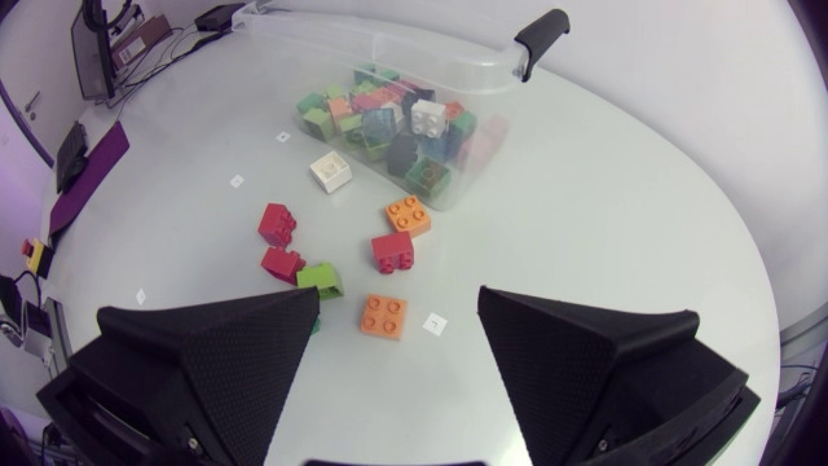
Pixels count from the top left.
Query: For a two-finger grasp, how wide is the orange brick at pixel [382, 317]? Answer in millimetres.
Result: 32 millimetres
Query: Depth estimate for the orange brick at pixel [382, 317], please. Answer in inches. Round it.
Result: 9 inches
